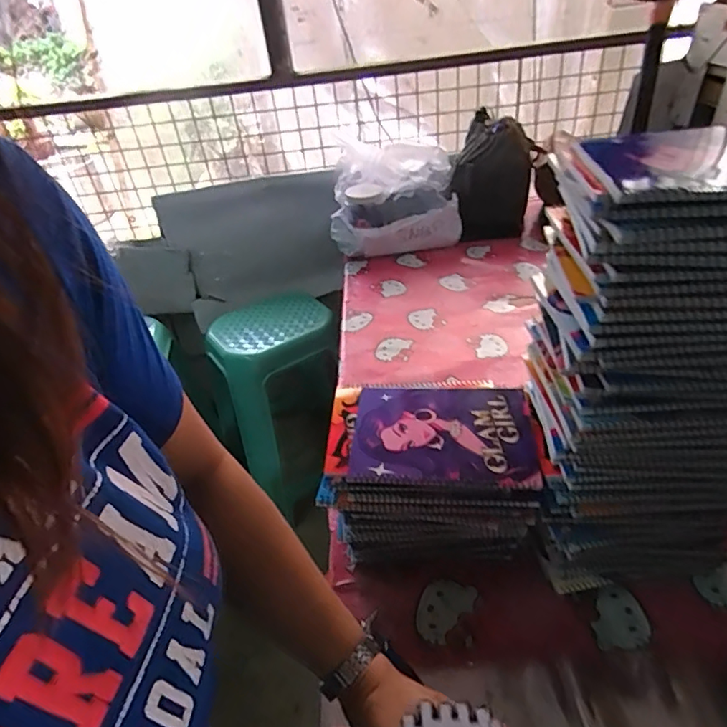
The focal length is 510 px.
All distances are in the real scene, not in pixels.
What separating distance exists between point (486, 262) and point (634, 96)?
0.650 metres

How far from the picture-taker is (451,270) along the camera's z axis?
1224 millimetres

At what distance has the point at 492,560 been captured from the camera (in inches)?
23.86

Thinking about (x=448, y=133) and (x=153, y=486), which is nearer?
(x=153, y=486)

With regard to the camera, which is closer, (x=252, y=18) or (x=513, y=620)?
(x=513, y=620)

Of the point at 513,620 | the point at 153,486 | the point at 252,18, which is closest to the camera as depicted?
the point at 153,486

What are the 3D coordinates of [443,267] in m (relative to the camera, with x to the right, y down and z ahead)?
(0.195, -0.235, 1.235)

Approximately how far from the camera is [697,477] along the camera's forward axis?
0.484 m

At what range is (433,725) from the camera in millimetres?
328

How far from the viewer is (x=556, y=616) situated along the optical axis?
566 mm

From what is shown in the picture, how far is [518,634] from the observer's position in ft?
1.831

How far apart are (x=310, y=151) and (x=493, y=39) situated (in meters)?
1.134

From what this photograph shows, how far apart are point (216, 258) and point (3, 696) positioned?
1444mm

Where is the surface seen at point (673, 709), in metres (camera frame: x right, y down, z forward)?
(0.308, 0.343, 0.504)

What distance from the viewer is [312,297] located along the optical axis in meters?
1.445

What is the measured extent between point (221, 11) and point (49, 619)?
196.5cm

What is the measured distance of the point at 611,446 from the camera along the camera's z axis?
0.453 m

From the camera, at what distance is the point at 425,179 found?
1349mm

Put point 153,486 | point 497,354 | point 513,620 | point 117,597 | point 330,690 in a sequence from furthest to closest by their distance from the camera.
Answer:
1. point 497,354
2. point 513,620
3. point 330,690
4. point 153,486
5. point 117,597

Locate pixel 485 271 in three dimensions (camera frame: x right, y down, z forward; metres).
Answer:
(0.289, -0.218, 1.199)

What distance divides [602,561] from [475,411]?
21.4 centimetres

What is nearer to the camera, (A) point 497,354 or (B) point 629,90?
(A) point 497,354

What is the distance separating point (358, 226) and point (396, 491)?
0.891 metres
